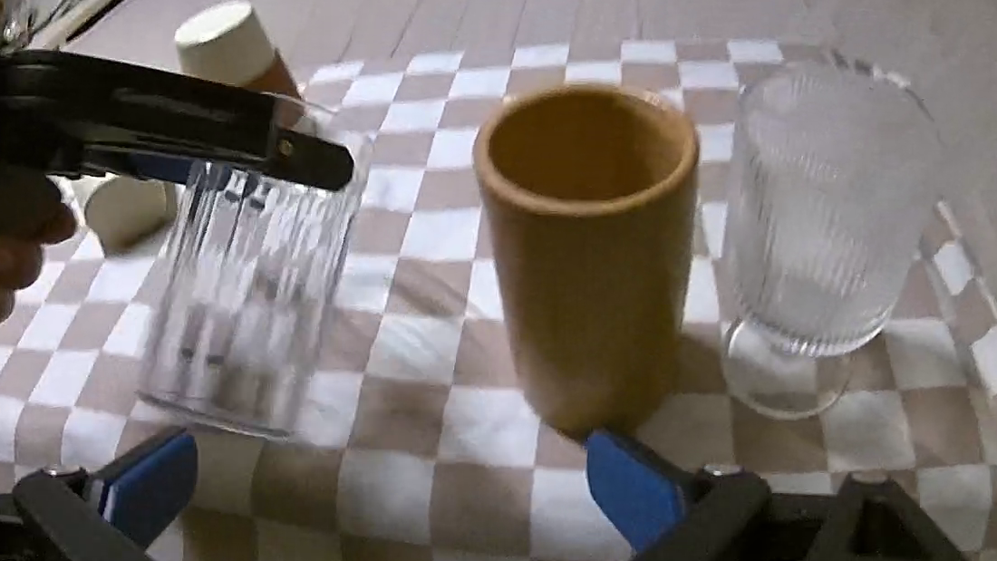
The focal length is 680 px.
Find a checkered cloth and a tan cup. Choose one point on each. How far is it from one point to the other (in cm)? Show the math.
Checkered cloth: pixel (421, 490), depth: about 25.8 cm
Tan cup: pixel (587, 175), depth: about 23.5 cm
Offset in the image plane: about 13.5 cm
Depth offset = 25.8 - 23.5 = 2.3 cm
Distance = sqrt(offset in the image plane^2 + depth offset^2) = sqrt(13.5^2 + 2.3^2) = 13.7 cm
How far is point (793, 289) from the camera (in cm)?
19.2
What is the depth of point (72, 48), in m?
0.927
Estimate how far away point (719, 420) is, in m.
0.244
